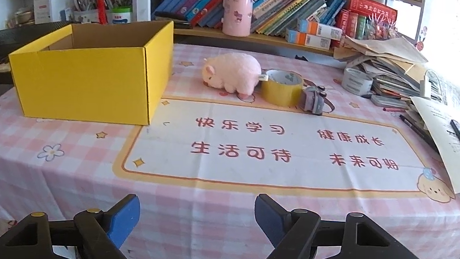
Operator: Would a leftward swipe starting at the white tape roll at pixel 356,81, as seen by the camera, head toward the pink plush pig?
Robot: yes
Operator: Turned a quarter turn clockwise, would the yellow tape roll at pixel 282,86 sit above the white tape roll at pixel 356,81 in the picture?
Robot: yes
